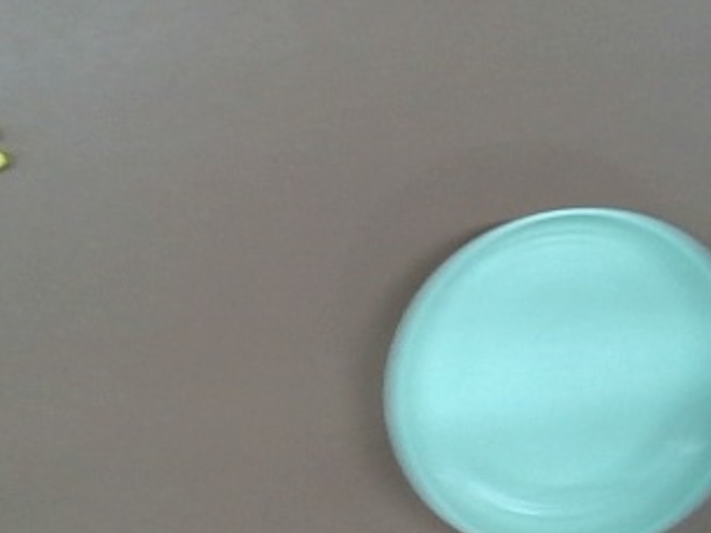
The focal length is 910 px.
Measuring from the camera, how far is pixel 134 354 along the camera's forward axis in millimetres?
504

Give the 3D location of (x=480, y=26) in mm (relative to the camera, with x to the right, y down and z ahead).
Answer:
(64, -121, 474)

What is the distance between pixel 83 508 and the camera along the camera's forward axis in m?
0.520

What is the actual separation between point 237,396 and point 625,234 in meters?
0.230

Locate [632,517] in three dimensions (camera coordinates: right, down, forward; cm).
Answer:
(15.9, 14.5, 50.4)

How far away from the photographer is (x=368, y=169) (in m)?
0.486

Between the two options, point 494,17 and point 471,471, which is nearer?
point 494,17

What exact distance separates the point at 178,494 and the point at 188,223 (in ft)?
0.519

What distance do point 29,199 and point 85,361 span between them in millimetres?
92

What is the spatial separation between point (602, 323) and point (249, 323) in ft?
0.638

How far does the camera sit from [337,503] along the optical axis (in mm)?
519

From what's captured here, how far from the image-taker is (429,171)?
19.13 inches

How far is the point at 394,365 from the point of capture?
48.1 centimetres

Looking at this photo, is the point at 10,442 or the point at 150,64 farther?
the point at 10,442

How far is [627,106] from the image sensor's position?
48.0cm

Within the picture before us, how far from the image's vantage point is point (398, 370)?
48.1 cm

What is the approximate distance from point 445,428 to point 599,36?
224 mm

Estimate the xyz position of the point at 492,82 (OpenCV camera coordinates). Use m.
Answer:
(0.071, -0.094, 0.478)

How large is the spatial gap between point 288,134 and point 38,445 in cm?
22.7

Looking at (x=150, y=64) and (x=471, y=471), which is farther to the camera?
(x=471, y=471)

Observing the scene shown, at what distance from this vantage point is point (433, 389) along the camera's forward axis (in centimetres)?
49.6
